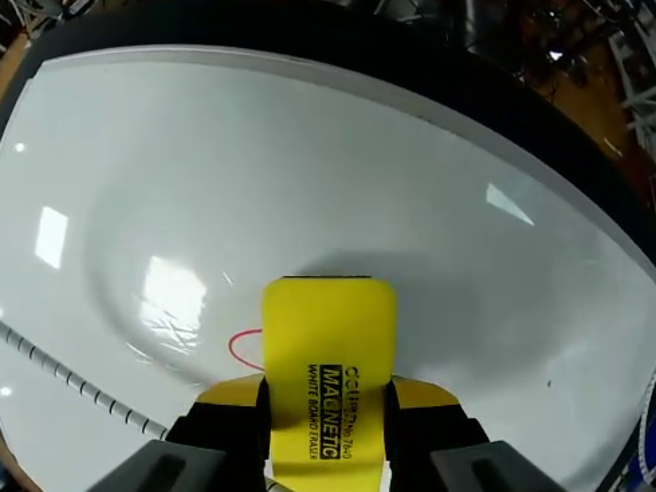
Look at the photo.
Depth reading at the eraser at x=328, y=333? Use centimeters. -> about 9.0 centimetres
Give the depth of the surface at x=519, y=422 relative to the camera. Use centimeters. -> about 13.6 centimetres
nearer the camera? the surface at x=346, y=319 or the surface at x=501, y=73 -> the surface at x=346, y=319
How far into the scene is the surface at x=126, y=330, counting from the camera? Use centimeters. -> about 13.2 centimetres
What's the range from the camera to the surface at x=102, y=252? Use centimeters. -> about 13.3 centimetres
